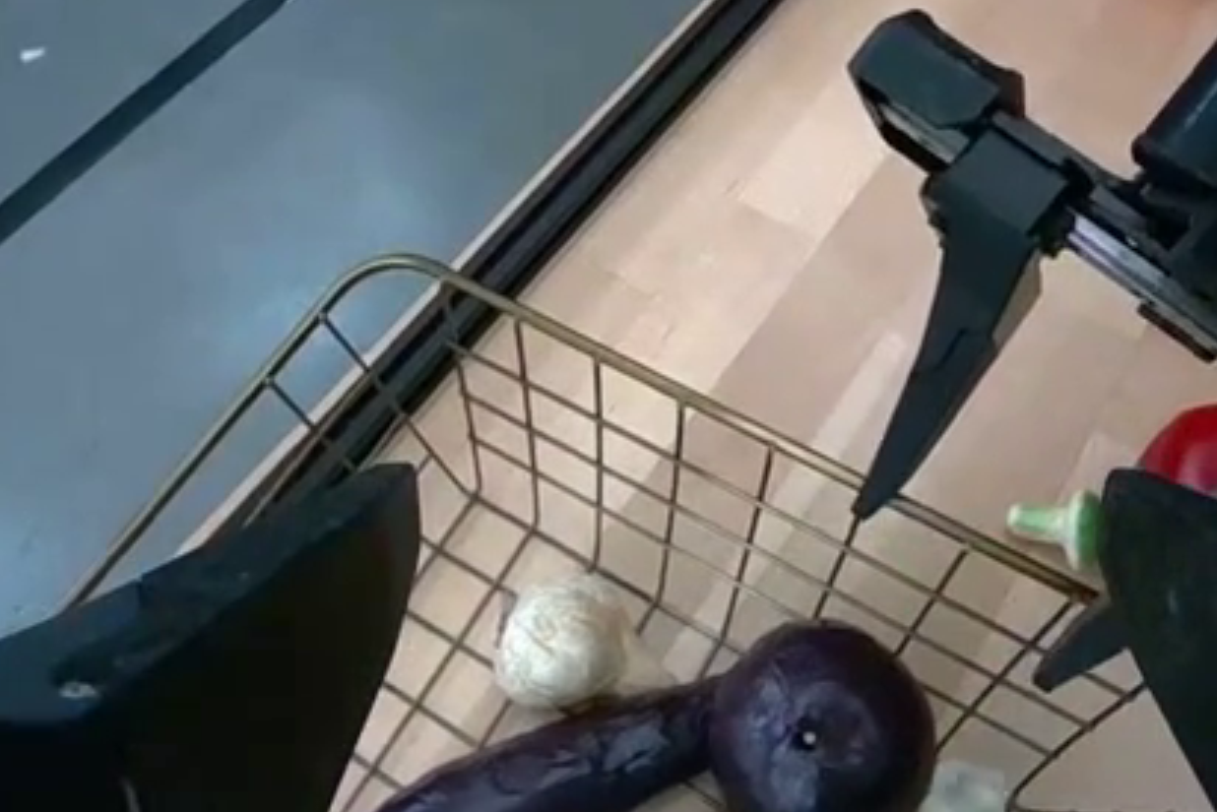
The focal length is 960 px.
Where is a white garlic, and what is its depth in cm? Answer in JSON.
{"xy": [565, 642], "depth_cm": 31.9}
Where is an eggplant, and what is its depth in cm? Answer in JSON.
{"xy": [527, 798], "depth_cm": 29.7}
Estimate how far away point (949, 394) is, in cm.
21.6
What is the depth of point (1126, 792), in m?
0.330
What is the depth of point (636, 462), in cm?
39.8
